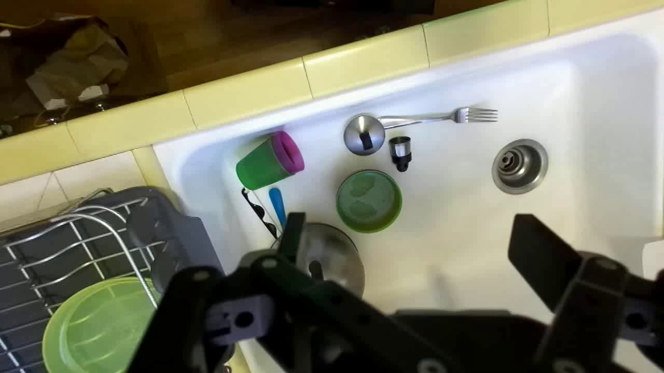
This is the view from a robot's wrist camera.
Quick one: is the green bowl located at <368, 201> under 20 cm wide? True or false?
True.
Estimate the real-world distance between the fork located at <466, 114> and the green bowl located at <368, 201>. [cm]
~23.0 cm.
